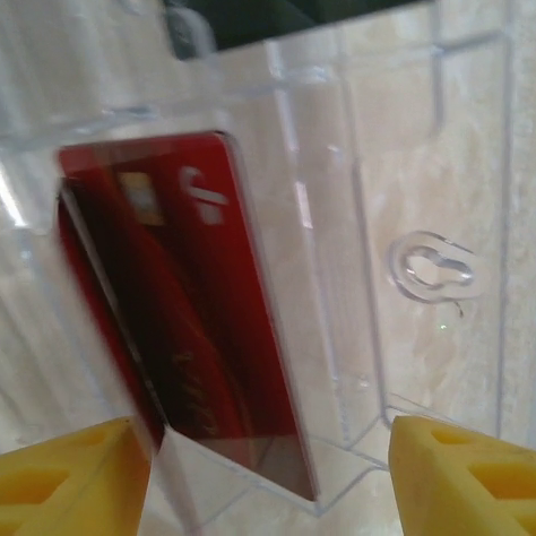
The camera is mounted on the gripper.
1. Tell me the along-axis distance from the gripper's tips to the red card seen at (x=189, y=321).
0.012 meters
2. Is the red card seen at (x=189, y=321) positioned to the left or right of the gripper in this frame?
left
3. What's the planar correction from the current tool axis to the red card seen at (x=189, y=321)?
left by 0.017 meters; up by 0.021 meters
